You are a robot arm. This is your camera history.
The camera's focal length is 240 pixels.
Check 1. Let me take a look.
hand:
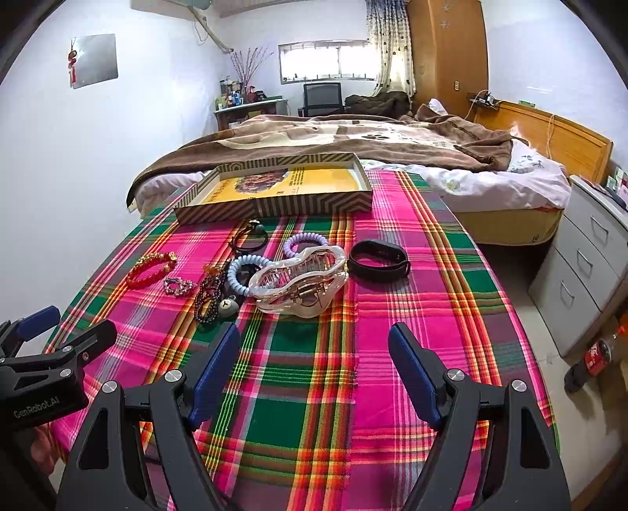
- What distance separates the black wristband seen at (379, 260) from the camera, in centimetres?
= 26.4
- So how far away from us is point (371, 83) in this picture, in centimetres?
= 214.2
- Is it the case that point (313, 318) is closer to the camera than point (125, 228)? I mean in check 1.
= Yep.
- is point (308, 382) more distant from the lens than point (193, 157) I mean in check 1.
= Nope.
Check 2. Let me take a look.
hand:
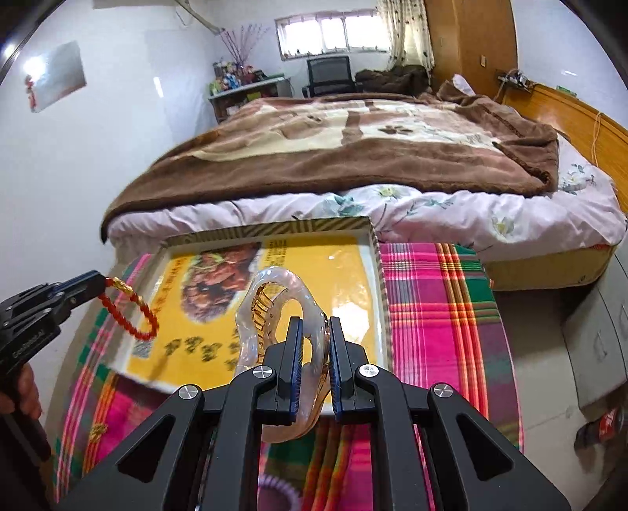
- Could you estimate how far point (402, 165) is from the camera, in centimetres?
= 56.7
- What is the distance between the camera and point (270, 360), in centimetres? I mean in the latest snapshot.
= 8.8
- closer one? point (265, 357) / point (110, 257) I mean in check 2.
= point (265, 357)
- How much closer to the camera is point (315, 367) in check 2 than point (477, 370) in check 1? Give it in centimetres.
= 3.9
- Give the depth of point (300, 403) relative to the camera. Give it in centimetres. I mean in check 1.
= 14.9
